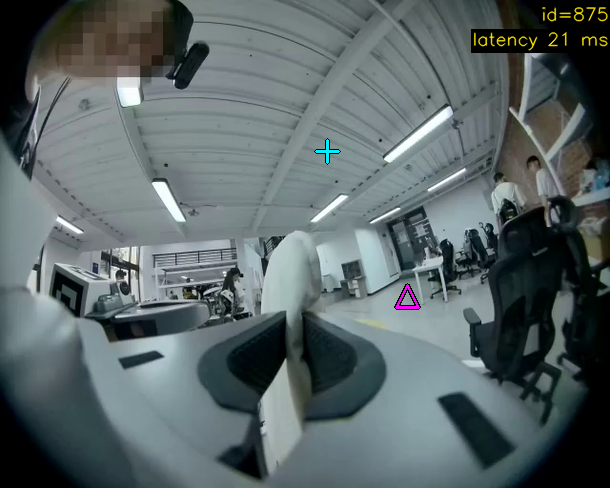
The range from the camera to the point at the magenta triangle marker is 300 centimetres.
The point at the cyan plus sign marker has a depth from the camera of 199 centimetres.
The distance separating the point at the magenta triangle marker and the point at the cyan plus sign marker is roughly 374 centimetres.
